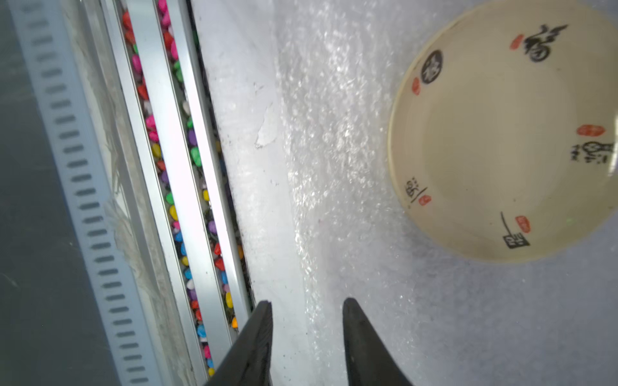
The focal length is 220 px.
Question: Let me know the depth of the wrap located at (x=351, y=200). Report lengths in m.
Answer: Approx. 0.172 m

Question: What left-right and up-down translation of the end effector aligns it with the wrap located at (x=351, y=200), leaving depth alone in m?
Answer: 0.035 m right, then 0.005 m up

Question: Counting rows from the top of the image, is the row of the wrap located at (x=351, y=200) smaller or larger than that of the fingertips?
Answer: Smaller

